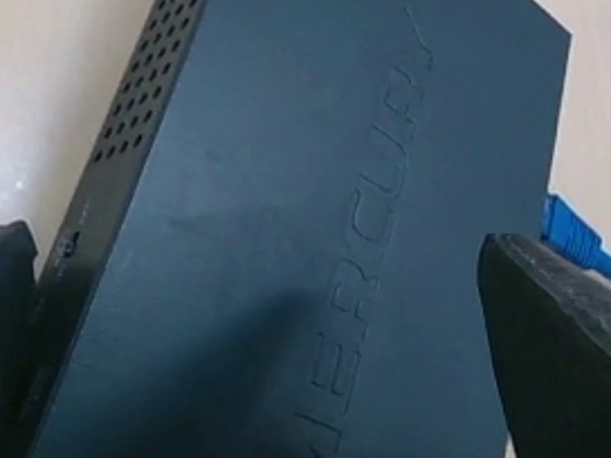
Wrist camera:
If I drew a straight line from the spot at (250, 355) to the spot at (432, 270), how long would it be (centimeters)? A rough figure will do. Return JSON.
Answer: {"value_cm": 5}
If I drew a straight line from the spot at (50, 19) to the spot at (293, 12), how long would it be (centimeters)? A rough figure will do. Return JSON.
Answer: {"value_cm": 5}
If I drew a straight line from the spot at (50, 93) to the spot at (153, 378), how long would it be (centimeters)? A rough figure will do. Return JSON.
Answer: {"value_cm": 6}
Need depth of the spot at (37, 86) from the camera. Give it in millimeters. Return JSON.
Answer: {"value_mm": 158}
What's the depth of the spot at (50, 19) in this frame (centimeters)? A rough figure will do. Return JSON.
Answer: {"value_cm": 16}
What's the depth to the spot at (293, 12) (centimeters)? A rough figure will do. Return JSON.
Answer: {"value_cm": 16}
